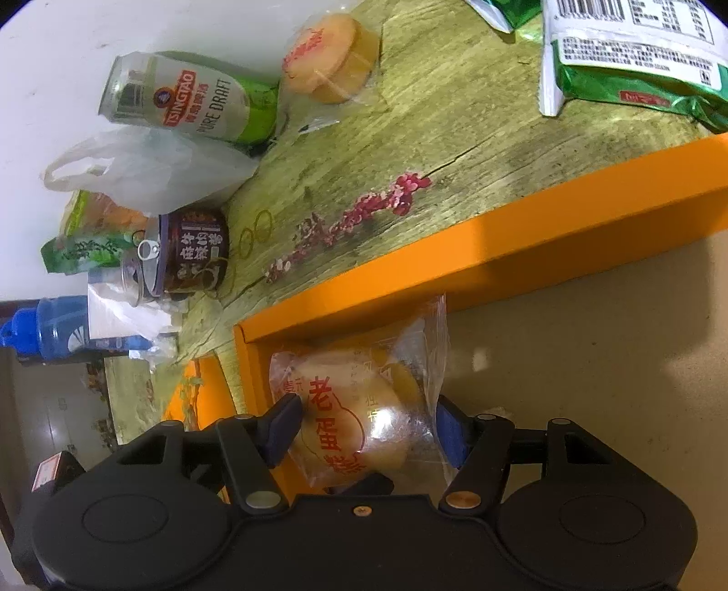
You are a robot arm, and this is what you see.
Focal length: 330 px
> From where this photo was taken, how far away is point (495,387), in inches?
5.9 in.
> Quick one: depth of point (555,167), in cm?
12.3 cm.
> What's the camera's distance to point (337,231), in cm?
22.2 cm.
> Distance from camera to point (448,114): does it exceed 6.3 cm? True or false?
True.
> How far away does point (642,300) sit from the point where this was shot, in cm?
10.1 cm.
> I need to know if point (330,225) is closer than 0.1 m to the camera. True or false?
False.
